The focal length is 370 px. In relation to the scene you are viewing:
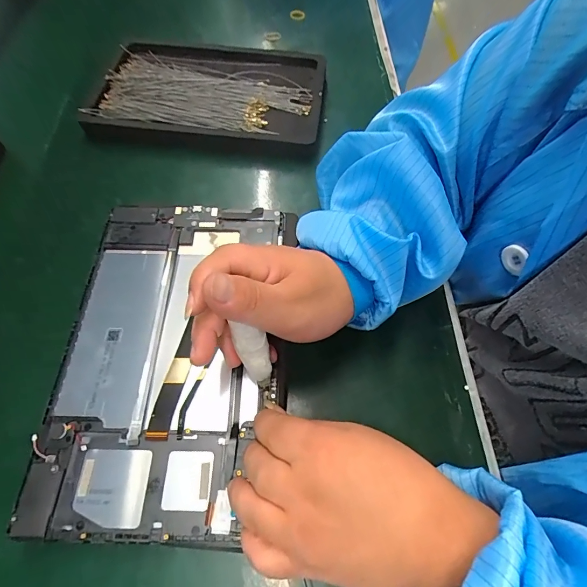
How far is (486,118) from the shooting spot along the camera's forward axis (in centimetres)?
22.1

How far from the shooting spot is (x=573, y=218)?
0.595ft

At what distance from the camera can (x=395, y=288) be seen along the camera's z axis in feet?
0.781

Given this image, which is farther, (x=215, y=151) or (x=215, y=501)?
(x=215, y=151)

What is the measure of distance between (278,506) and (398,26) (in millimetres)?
964

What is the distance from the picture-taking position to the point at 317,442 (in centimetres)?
18.5

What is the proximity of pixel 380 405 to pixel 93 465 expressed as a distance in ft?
0.636

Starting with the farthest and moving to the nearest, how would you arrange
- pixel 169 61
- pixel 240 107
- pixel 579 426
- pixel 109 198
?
pixel 169 61
pixel 240 107
pixel 109 198
pixel 579 426

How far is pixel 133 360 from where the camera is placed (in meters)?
0.259

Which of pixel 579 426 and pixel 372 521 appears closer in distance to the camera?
pixel 372 521

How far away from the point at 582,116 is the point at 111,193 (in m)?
0.373

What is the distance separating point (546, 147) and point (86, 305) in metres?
0.315

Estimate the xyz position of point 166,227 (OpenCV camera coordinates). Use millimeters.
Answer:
(-107, -55, 309)

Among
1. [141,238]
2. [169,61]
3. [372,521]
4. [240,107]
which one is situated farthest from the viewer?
[169,61]

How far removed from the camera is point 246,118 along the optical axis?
0.394m

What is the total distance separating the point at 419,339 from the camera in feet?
0.961

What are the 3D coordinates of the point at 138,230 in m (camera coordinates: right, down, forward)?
(-0.129, -0.052, 0.306)

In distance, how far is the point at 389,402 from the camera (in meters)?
0.273

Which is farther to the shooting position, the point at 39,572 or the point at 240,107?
the point at 240,107

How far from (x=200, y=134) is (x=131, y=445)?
0.997 feet

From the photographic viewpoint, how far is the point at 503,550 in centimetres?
14.3

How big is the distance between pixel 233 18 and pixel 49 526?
3.174 feet

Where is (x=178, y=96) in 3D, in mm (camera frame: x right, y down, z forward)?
(-131, -224, 419)
